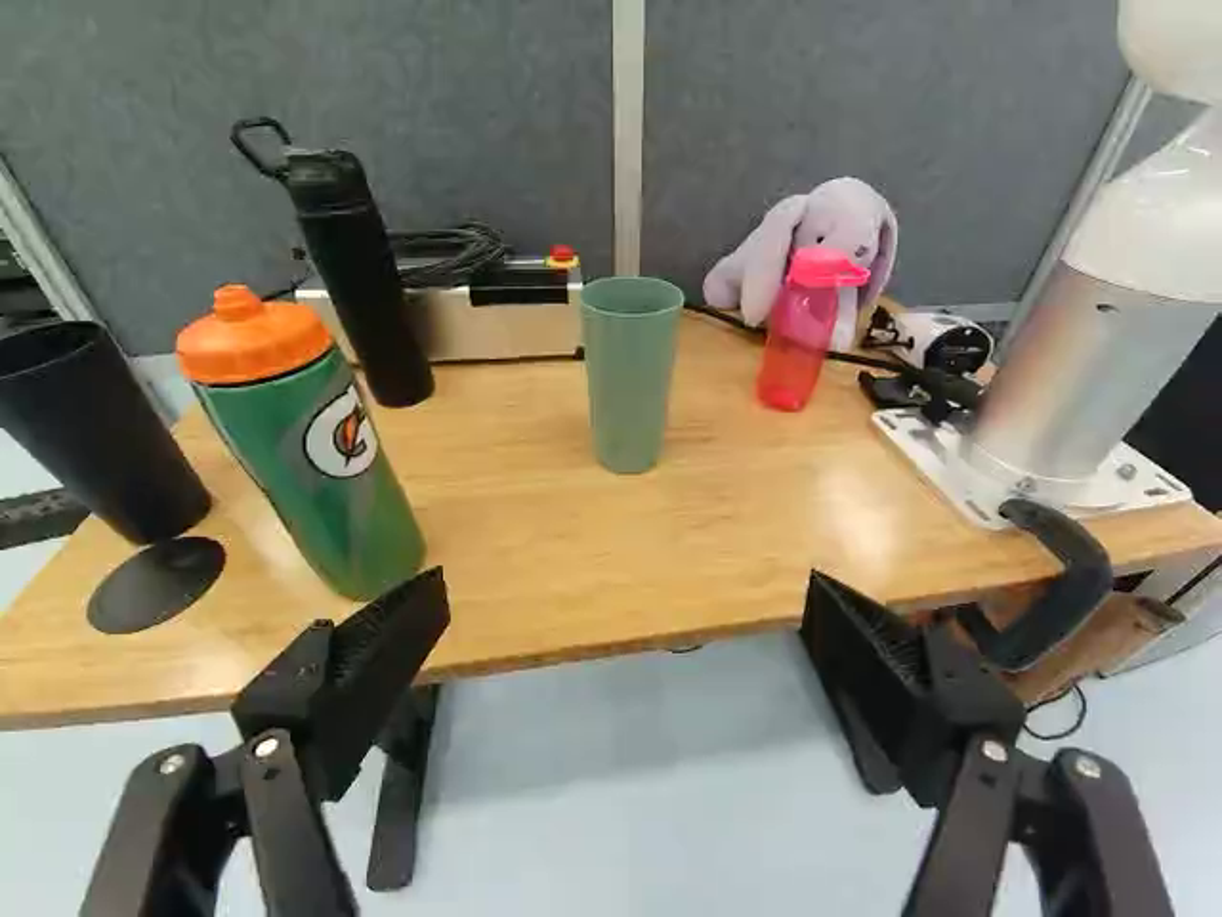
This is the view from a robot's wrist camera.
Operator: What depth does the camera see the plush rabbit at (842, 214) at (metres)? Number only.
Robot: 0.552
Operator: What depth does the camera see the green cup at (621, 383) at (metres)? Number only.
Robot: 0.392
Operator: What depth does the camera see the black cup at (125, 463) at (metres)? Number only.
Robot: 0.340
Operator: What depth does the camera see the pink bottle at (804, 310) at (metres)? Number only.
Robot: 0.482
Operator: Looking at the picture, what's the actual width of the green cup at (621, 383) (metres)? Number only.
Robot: 0.072
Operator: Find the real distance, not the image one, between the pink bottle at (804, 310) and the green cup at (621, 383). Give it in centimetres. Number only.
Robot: 23.4
